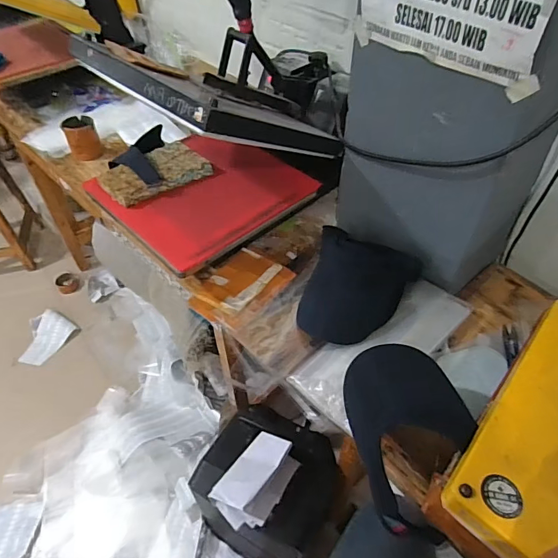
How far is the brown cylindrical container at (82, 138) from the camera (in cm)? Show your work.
Edge pixels: (74, 116), (92, 161)
Actual size ≈ 13.4 cm
Size in pixels = √((92 - 74)² + (161 - 116)²) = 48 px
Focal length ≈ 430 px
Distance from the camera = focal length · actual size / size in pixels = 430 · 13.4 / 48 = 120.0 cm
